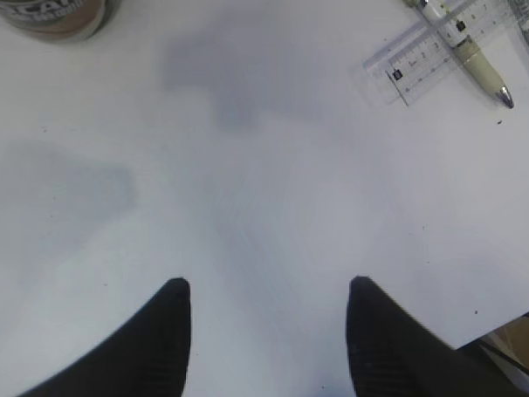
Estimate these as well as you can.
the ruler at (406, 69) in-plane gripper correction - Right: 8.5 centimeters, up: 5.0 centimeters
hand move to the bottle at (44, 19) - Left: 9.6 centimeters, up: 7.7 centimeters, forward: 9.9 centimeters
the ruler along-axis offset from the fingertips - 17.5 centimeters
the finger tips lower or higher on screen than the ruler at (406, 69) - Lower
